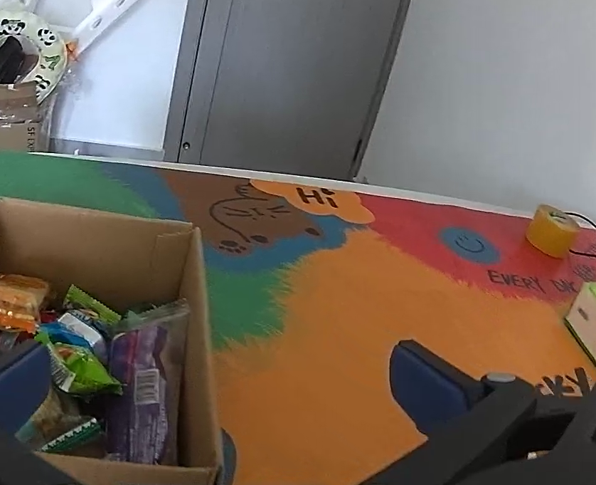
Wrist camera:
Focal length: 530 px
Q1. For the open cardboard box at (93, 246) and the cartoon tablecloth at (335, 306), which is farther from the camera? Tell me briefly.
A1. The cartoon tablecloth is further away.

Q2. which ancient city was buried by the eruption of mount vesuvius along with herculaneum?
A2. that was pompeii, buried in 79 ad.

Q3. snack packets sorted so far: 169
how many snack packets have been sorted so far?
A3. 169 snack packets have been sorted so far.

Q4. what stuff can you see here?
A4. i can see a cardboard box of packaged snacks, a colourful cartoon-covered surface, a yellow roll that looks like tape, a grey door and parts of a dark gripper.

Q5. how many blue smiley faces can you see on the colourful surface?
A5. there's just one blue smiley face.

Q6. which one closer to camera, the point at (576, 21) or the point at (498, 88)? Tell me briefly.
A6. The nearer one is the point at (576, 21).

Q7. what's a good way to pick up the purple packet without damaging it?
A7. pinch it gently and lift it slowly so the wrapper doesn't tear and the contents don't get crushed.

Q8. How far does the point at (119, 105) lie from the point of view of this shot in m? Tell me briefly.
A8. The depth is 1.938 metres.

